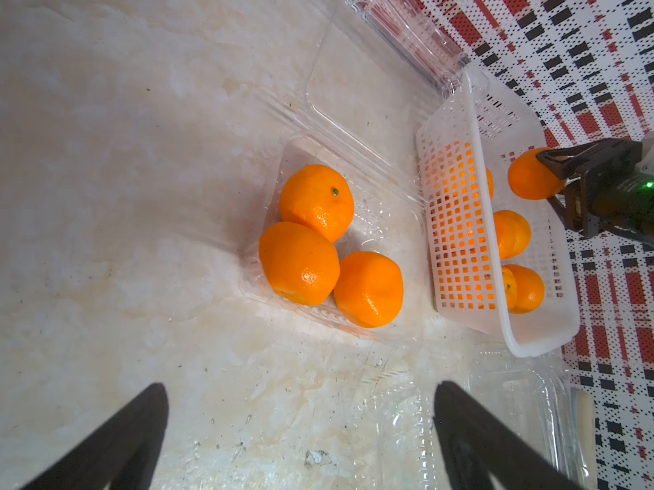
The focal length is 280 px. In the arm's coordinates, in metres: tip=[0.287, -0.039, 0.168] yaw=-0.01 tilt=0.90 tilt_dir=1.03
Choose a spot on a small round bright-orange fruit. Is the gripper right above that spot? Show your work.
Small round bright-orange fruit: pixel (368, 290)
Where the gripper would land: (197, 356)
Offset right in the image ≈ 0.142 m
Offset up in the image ≈ 0.052 m
Image right, in the arm's axes = (cos(yaw), sin(yaw)) = (cos(-0.01), sin(-0.01)) = (1.000, -0.010)
Image up, in the arm's axes = (-sin(yaw), cos(yaw)) = (0.010, 1.000)
Move = offset right × image right + offset up × image up = 0.142 × (1.000, -0.010) + 0.052 × (0.010, 1.000) = (0.143, 0.051) m
Goal = tip + move = (0.287, -0.039) + (0.143, 0.051) = (0.430, 0.012) m
Distance to move = √(0.143² + 0.051²) = 0.152 m
Lined up (within 0.02 m)? 0.152 ≥ 0.02, so no
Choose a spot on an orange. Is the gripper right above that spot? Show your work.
Orange: pixel (300, 261)
Where the gripper would land: (197, 356)
Offset right in the image ≈ 0.058 m
Offset up in the image ≈ 0.069 m
Image right, in the arm's axes = (cos(yaw), sin(yaw)) = (cos(-0.01), sin(-0.01)) = (1.000, -0.010)
Image up, in the arm's axes = (-sin(yaw), cos(yaw)) = (0.010, 1.000)
Move = offset right × image right + offset up × image up = 0.058 × (1.000, -0.010) + 0.069 × (0.010, 1.000) = (0.059, 0.068) m
Goal = tip + move = (0.287, -0.039) + (0.059, 0.068) = (0.346, 0.029) m
Distance to move = √(0.059² + 0.068²) = 0.090 m
Lined up (within 0.02 m)? 0.090 ≥ 0.02, so no
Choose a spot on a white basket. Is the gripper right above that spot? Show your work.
White basket: pixel (469, 126)
Where the gripper would land: (197, 356)
Offset right in the image ≈ 0.279 m
Offset up in the image ≈ 0.243 m
Image right, in the arm's axes = (cos(yaw), sin(yaw)) = (cos(-0.01), sin(-0.01)) = (1.000, -0.010)
Image up, in the arm's axes = (-sin(yaw), cos(yaw)) = (0.010, 1.000)
Move = offset right × image right + offset up × image up = 0.279 × (1.000, -0.010) + 0.243 × (0.010, 1.000) = (0.281, 0.240) m
Goal = tip + move = (0.287, -0.039) + (0.281, 0.240) = (0.568, 0.201) m
Distance to move = √(0.281² + 0.240²) = 0.370 m
Lined up (within 0.02 m)? 0.370 ≥ 0.02, so no
